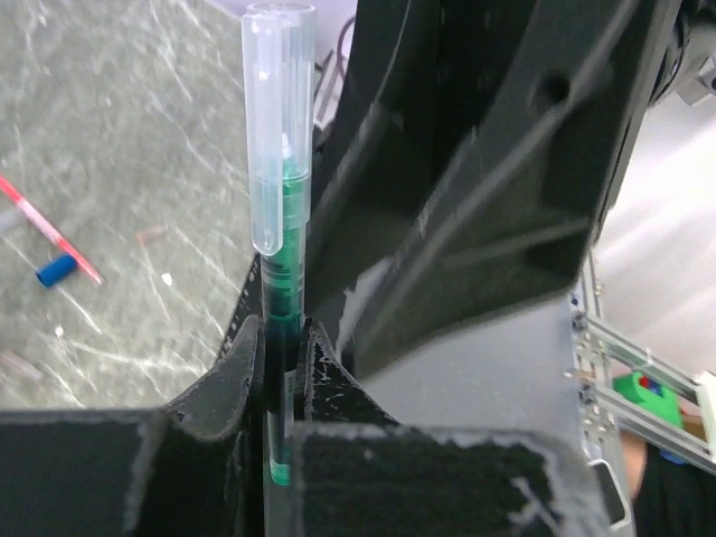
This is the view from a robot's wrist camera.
Question: Estimate how far the spot at column 244, row 312 lies from the spot at column 299, row 243 in the physical scene. (Unit: centimeters)
Answer: About 40.2 centimetres.

Question: Need the closer of the spot at column 244, row 312 and the spot at column 499, row 299 to the camera.
Answer: The spot at column 499, row 299 is nearer the lens.

Question: Which one's further back, the spot at column 299, row 243 or the spot at column 544, row 452?
Answer: It's the spot at column 299, row 243.

Question: Now find how far the spot at column 499, row 299 is from the spot at column 544, row 452. (Unit: centimeters)
Answer: 11.6 centimetres

Question: How far away from the viewer does the spot at column 693, row 184 sit, in centimeters?
Answer: The depth is 111.1 centimetres.

Question: Between the spot at column 411, row 26 and the spot at column 599, row 442, how far is it, in centimeters?
Answer: About 71.2 centimetres.

Question: What is the range offset of the spot at column 599, row 442 behind the spot at column 411, row 26, in centimeters?
Answer: By about 56.0 centimetres.

